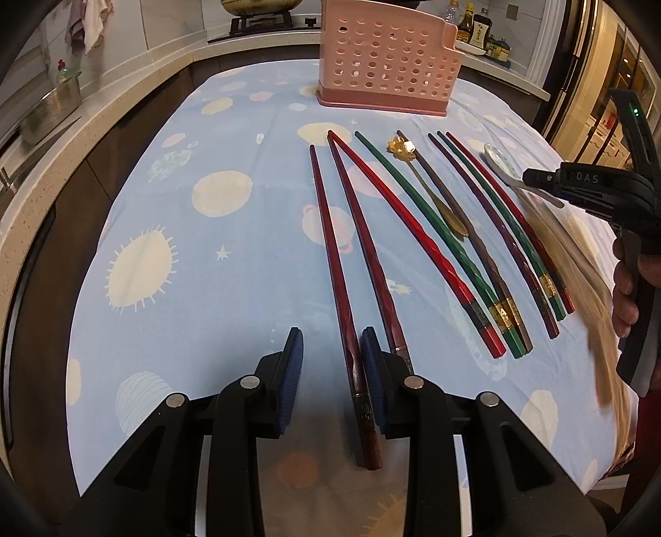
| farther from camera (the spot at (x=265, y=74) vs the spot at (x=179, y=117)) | spot at (x=265, y=74) |
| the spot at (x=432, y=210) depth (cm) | 17 |
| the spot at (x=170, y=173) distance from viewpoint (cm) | 19 |
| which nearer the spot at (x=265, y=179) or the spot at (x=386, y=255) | spot at (x=386, y=255) |
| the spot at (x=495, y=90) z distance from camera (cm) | 61 |
